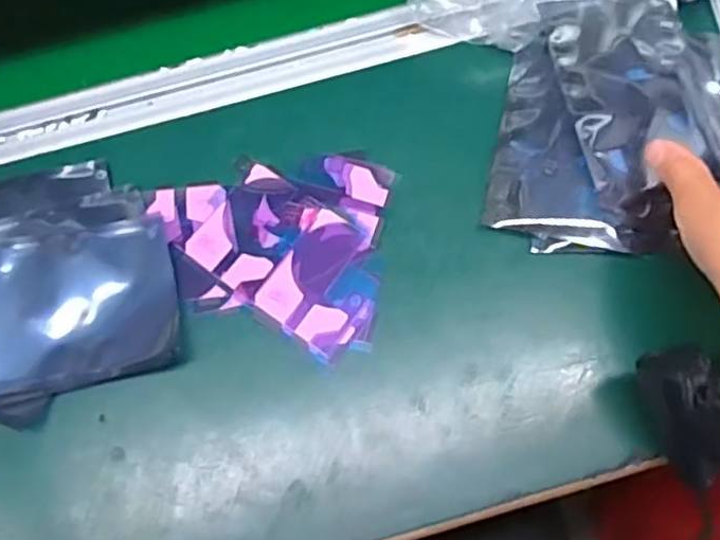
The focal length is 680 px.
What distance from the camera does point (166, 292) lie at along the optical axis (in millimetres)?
411

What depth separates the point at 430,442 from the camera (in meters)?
0.388

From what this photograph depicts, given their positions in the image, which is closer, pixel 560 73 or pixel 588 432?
pixel 588 432

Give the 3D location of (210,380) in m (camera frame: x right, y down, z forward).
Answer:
(-0.090, 0.066, 0.403)

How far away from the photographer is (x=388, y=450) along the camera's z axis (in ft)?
1.271

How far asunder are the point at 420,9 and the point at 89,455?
35.5cm

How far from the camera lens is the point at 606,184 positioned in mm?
420

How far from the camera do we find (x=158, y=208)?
0.427 meters

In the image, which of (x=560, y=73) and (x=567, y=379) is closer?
(x=567, y=379)

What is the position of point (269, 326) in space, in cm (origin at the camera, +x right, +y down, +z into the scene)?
(-5.5, 3.4, 40.8)

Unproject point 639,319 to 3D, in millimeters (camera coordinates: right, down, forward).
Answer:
(166, 30, 406)

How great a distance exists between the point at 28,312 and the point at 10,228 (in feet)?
0.176

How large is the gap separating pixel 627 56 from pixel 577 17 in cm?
4.2

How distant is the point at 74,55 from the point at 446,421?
1.333ft

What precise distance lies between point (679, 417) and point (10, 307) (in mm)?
381

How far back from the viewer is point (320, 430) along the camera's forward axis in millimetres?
391

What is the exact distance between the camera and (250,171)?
44.2cm

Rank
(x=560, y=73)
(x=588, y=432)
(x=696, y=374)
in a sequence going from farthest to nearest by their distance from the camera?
(x=560, y=73) → (x=588, y=432) → (x=696, y=374)

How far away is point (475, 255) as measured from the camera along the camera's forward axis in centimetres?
42.0

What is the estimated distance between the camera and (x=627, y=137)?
43.3cm

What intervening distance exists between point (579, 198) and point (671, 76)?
10.9 centimetres

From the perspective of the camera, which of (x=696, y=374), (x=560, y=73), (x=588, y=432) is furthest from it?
(x=560, y=73)

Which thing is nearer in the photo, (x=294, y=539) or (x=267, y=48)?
(x=294, y=539)
